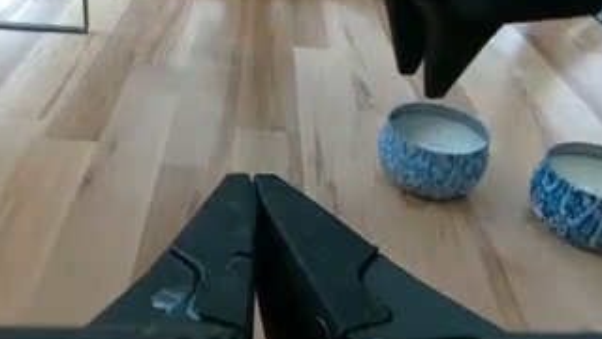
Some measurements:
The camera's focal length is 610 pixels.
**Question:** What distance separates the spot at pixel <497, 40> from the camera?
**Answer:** 60.1 cm.

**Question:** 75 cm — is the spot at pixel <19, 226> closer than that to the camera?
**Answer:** Yes.

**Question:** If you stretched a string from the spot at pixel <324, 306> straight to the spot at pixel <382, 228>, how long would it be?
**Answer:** 28.7 cm.

